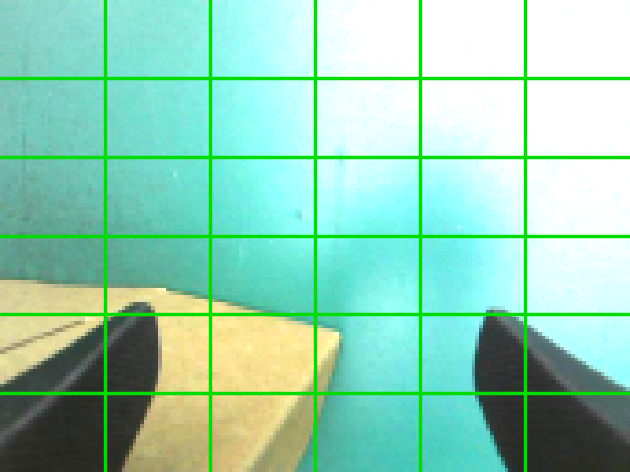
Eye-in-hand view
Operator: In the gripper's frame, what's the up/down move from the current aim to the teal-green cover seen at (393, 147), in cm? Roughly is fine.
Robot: up: 2 cm
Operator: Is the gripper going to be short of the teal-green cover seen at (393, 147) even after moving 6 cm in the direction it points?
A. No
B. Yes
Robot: B. Yes
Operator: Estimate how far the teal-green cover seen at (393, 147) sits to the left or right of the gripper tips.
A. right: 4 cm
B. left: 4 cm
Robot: A. right: 4 cm
